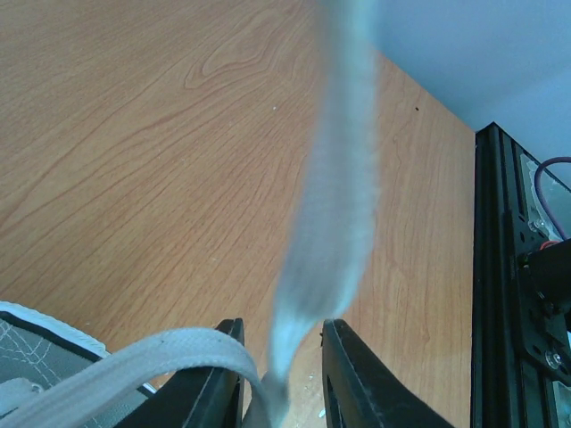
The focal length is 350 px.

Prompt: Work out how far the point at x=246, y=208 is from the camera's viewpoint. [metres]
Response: ~0.249 m.

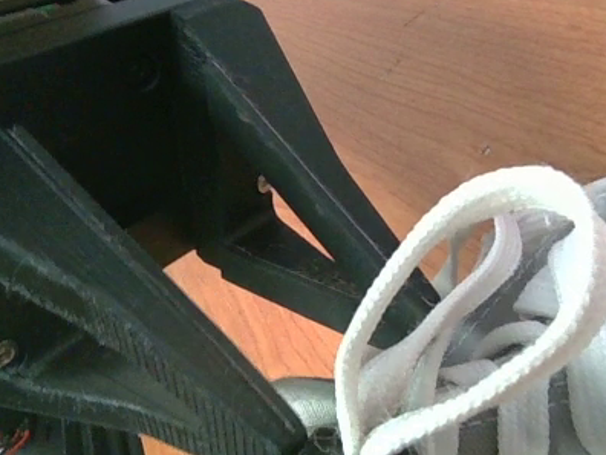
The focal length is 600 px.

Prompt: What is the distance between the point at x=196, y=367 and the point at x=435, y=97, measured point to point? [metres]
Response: ~0.198 m.

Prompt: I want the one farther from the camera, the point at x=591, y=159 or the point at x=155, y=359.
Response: The point at x=591, y=159.

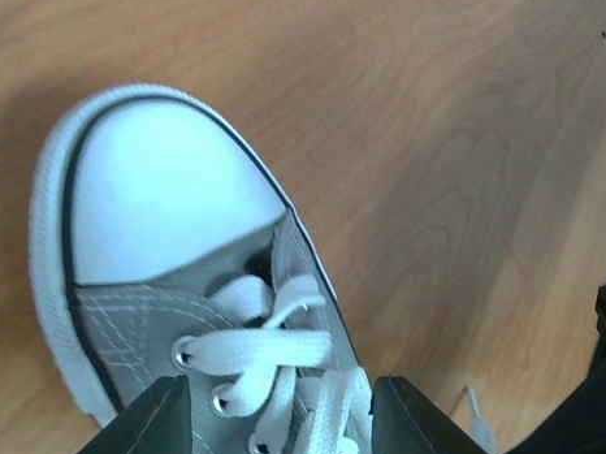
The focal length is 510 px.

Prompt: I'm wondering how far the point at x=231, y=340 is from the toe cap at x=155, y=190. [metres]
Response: ~0.045 m.

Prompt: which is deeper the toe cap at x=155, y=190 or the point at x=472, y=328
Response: The point at x=472, y=328.

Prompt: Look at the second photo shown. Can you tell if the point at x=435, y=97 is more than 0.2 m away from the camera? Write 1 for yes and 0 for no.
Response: 1

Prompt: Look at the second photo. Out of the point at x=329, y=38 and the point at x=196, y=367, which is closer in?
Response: The point at x=196, y=367.

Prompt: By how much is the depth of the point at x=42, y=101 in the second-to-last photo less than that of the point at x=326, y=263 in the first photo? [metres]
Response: 0.147 m.

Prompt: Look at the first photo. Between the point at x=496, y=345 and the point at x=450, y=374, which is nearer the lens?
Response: The point at x=450, y=374.

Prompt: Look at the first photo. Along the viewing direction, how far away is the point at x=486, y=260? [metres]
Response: ~0.372 m.

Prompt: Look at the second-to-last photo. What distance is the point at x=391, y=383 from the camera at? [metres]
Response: ~0.096 m.

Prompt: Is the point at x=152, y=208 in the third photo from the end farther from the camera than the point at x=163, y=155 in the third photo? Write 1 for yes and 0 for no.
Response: 1

